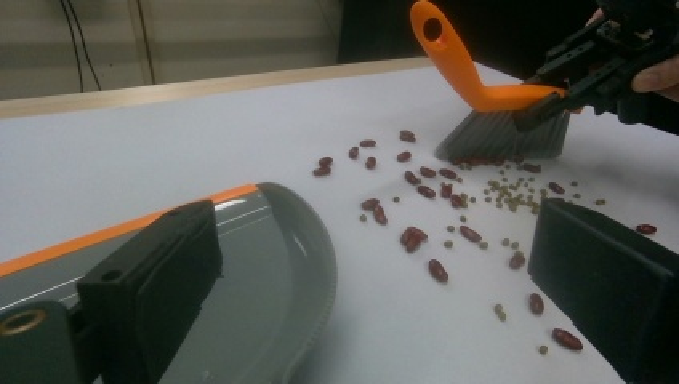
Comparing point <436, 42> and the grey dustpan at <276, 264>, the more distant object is point <436, 42>.
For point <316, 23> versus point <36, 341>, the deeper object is point <316, 23>.
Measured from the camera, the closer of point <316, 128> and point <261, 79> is point <316, 128>.
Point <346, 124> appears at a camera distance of 15 in.
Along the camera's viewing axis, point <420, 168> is 13 in out.
